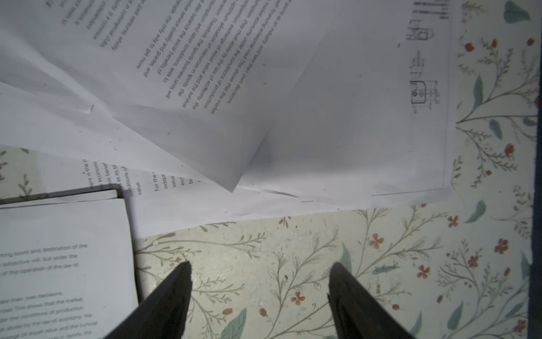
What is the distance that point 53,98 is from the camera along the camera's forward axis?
0.428ft

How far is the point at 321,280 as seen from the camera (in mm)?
172

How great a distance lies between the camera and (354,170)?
0.546 feet

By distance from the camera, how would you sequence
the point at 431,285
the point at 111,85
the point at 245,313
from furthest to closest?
the point at 431,285 > the point at 245,313 > the point at 111,85

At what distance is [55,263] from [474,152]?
36.5 centimetres

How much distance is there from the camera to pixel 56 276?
13.7 centimetres

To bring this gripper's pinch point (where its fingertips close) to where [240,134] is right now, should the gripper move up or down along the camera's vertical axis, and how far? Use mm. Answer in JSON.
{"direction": "up", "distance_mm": 73}

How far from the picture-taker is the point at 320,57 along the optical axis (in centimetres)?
15.3

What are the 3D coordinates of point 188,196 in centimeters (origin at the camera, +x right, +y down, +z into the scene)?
(-5.7, 2.3, 14.9)

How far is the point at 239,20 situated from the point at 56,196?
0.591 ft

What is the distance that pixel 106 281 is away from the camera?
0.466 feet

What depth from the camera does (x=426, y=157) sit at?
0.175m

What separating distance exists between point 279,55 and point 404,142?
13.2 cm

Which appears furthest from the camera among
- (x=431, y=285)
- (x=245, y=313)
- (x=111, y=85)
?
(x=431, y=285)

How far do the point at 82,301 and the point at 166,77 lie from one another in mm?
168

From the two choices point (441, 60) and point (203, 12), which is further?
point (441, 60)

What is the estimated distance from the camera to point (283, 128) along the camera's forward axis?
0.154 metres

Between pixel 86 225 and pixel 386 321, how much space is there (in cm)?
18.1

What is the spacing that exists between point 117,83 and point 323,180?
0.561 ft

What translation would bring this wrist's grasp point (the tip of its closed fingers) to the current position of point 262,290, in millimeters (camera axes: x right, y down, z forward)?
(2, 51, 71)

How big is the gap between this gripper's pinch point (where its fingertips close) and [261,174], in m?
0.075

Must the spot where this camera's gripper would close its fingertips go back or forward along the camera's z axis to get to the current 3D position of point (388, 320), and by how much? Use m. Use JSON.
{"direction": "back", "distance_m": 0.033}

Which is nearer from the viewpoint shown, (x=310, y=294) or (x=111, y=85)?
(x=111, y=85)

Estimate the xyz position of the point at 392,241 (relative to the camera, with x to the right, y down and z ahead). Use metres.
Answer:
(0.124, 0.067, 0.179)

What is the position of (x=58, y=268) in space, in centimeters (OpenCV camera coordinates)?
(-14.7, 7.0, 13.7)

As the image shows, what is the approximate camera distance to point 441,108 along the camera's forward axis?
0.173 metres

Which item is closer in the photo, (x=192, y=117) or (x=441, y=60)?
(x=192, y=117)
